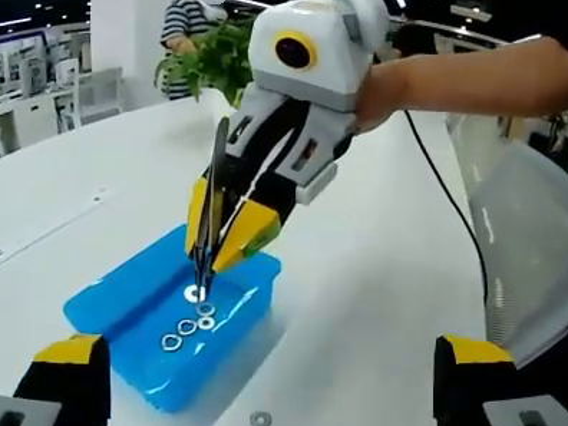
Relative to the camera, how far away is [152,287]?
0.931ft

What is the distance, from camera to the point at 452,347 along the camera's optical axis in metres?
0.086

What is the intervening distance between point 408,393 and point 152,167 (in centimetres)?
58.8

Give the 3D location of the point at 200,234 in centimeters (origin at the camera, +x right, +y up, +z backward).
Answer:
(-4.9, -1.3, -17.3)

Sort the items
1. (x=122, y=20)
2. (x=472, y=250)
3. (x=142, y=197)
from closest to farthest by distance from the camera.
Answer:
(x=472, y=250)
(x=142, y=197)
(x=122, y=20)

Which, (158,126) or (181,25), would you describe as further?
(181,25)

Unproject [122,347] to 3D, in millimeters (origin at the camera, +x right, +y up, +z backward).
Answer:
(-143, -123, -224)

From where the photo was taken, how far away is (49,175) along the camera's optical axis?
20.72 inches

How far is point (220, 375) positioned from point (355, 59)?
0.825 ft

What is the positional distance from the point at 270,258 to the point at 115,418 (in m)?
0.198

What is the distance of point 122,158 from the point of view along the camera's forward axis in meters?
0.618

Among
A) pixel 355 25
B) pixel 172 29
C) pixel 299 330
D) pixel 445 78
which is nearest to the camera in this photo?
pixel 355 25

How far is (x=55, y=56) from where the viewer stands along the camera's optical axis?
3341 mm

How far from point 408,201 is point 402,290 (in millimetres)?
239

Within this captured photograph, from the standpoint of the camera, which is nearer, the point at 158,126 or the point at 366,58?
the point at 366,58

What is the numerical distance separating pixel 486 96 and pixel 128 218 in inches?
18.66

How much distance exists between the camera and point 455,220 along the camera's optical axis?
46.9 cm

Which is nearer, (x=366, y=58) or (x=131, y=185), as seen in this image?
(x=366, y=58)

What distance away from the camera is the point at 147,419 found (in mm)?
174

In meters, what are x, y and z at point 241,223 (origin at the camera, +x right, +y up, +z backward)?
(-0.024, -0.006, -0.172)

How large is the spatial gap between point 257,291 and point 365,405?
13.4cm

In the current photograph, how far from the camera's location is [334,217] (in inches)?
17.92

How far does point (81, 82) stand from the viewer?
1.898 meters
